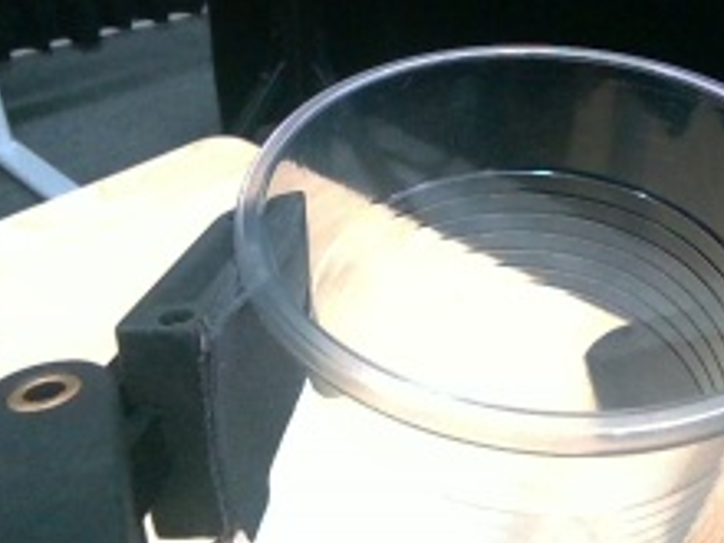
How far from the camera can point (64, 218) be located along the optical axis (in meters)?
0.471

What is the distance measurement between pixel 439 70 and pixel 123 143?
6.007ft

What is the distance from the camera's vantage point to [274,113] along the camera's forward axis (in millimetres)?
1537

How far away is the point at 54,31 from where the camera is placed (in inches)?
87.04

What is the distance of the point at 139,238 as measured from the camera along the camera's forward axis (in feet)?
1.496

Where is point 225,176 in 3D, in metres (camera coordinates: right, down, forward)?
(-0.094, -0.068, 0.516)

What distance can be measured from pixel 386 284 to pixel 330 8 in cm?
142.5

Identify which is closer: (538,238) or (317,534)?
(538,238)

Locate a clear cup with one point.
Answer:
(554, 238)

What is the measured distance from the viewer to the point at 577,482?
65 millimetres

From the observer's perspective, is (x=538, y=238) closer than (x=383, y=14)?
Yes

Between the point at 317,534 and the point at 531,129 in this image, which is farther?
the point at 317,534

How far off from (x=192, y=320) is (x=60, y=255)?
39.9cm

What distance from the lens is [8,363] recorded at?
37.2 cm

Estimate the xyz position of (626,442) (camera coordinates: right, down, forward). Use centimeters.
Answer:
(2.2, 1.4, 5.9)

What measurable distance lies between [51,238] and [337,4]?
111.3 cm

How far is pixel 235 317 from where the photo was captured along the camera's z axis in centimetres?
7.7

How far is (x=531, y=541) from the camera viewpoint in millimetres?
74
